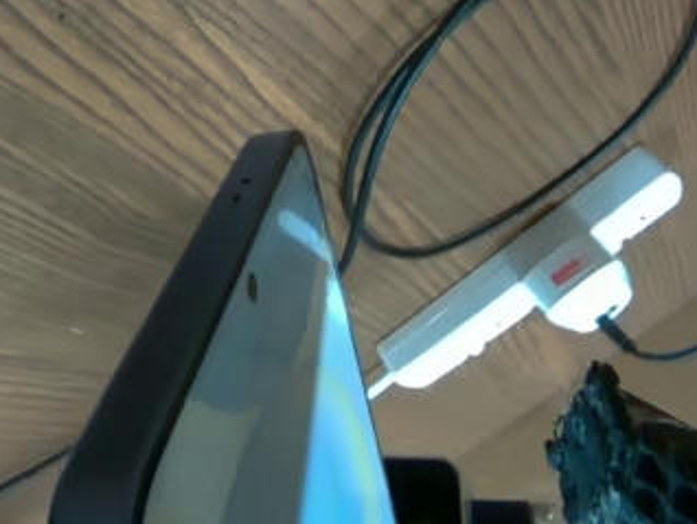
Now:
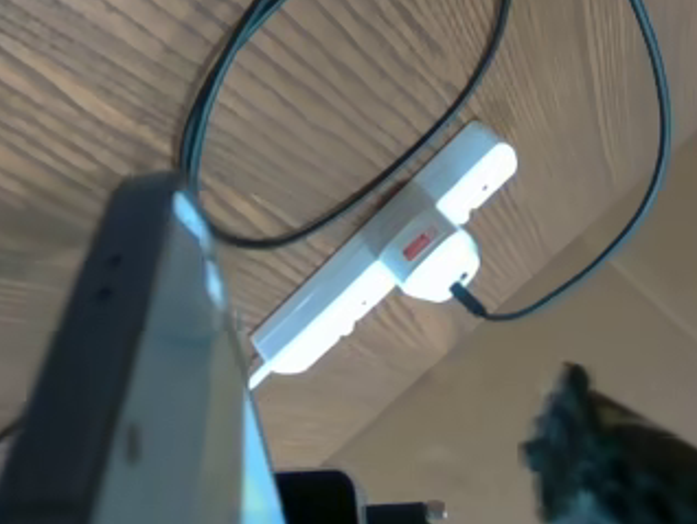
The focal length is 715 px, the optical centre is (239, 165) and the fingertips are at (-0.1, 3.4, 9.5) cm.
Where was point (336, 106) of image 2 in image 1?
[504, 120]
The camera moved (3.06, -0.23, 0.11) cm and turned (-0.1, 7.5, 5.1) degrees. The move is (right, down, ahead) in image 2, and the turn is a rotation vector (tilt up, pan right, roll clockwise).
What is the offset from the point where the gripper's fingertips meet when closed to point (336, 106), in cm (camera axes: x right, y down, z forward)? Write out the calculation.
Same point in image 1: (504, 120)
Lens distortion: small
Corrected for the turn = (504, 120) rotated by (0.1, -7.5, -5.1) degrees = (397, 102)
Disparity in x = 397 − 336 = 61 px
Pixels from centre = 397 − 239 = 158 px
Depth = (focal length × move right − pixels from centre × move ahead) ÷ disparity = (715 × 3.06 − 158 × 0.11) ÷ 61 = (2187.9 − 17.38) ÷ 61 = 2170.52 ÷ 61 = 35.6 cm
Right of the camera = (x − centre x) × depth ÷ focal length = (336 − 239) × 35.6 ÷ 715 = 4.8 cm
Down from the camera = (y − centre y) × depth ÷ focal length = (106 − 165) × 35.6 ÷ 715 = -2.9 cm
From the fingertips = (right, down, depth) − fingertips = (4.8, -2.9, 35.6) − (-0.1, 3.4, 9.5) = (4.9, -6.3, 26.1) cm
Would the fingertips close on that exact spot? no
